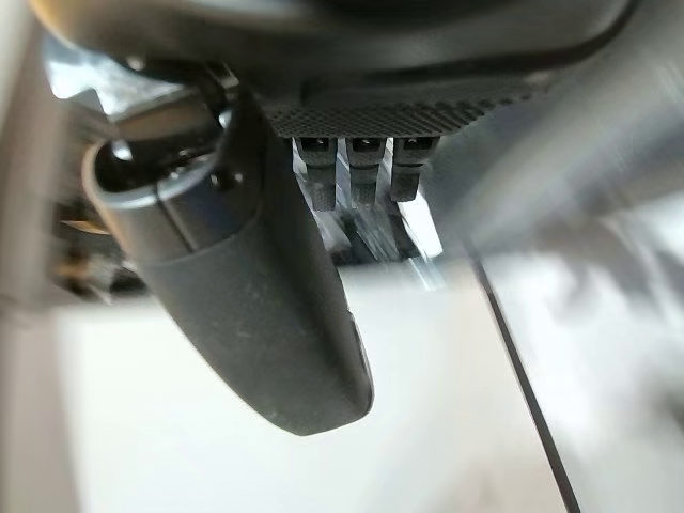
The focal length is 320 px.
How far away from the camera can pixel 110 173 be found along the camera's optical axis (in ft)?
0.158

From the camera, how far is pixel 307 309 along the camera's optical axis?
6.3 cm

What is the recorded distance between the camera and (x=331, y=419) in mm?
89

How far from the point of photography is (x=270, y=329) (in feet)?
0.206

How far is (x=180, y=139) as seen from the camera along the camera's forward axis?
0.161 ft

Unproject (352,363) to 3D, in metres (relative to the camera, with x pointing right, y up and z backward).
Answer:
(0.003, -0.024, -0.082)

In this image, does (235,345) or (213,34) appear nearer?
(213,34)

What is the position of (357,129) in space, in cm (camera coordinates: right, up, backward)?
(0.4, 3.3, -7.6)

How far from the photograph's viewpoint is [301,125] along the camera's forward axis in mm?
73

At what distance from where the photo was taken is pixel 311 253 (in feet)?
0.206

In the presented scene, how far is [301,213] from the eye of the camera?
0.061 m

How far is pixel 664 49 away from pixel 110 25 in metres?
0.260

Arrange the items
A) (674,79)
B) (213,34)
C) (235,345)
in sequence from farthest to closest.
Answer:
1. (674,79)
2. (235,345)
3. (213,34)

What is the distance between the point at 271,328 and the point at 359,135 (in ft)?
0.169

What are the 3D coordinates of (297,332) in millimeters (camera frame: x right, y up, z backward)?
(-9, -13, -65)

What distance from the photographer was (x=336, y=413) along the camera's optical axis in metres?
0.088

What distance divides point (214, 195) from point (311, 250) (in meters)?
0.022

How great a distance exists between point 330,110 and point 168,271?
0.043m

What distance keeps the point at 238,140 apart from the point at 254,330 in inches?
1.34

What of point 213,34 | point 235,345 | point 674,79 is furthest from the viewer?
point 674,79

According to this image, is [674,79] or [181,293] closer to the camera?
[181,293]
